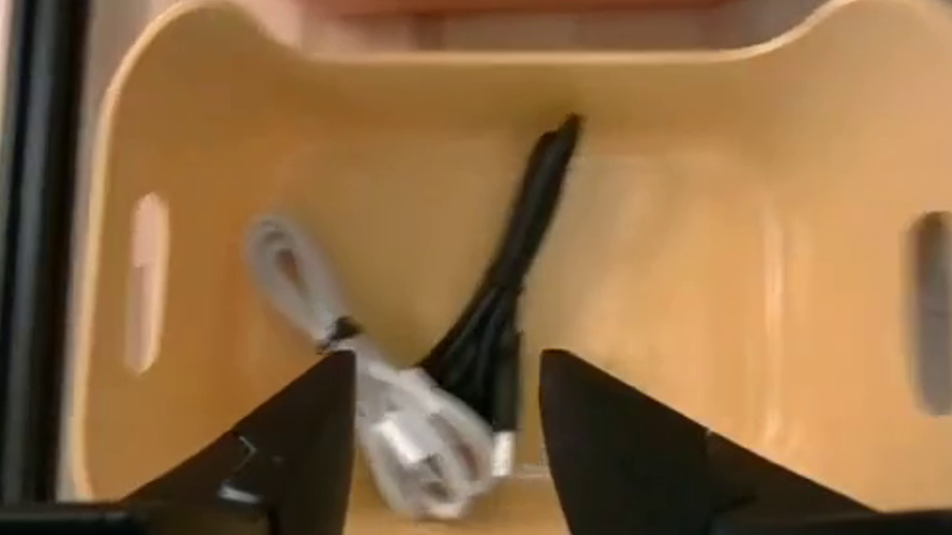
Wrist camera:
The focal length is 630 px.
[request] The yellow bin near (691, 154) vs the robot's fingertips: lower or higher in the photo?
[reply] higher
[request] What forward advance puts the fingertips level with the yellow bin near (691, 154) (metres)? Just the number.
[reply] 0.114
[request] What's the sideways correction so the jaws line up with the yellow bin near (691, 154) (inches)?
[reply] right: 3.4
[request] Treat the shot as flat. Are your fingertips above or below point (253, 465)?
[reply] above
